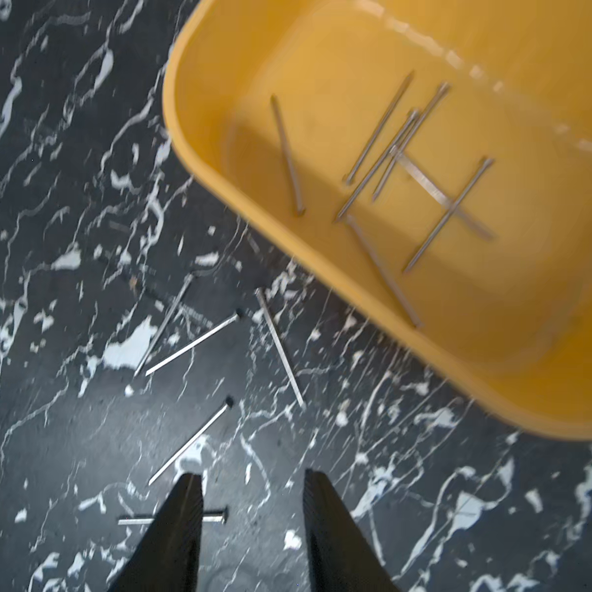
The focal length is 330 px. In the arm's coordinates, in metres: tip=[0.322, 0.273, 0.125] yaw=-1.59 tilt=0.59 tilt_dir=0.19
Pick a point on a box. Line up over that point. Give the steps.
Box: at (563, 405)
Spot straight below the gripper: (278, 408)
Error right in the picture ≈ 0.121 m
Error up in the picture ≈ 0.016 m
Picture right, in the arm's axes = (cos(yaw), sin(yaw)) = (cos(-1.59), sin(-1.59)) = (-0.019, -1.000)
Picture up, in the arm's axes = (-sin(yaw), cos(yaw)) = (1.000, -0.019)
Move = error right · picture right + error up · picture up = 0.121 · (-0.019, -1.000) + 0.016 · (1.000, -0.019) = (0.014, -0.121) m
Target = tip + move = (0.322, 0.273) + (0.014, -0.121) = (0.336, 0.152) m
Distance to move = √(0.014² + (-0.121)²) = 0.122 m
Already lined up (within 0.02 m)? 0.122 ≥ 0.02, so no
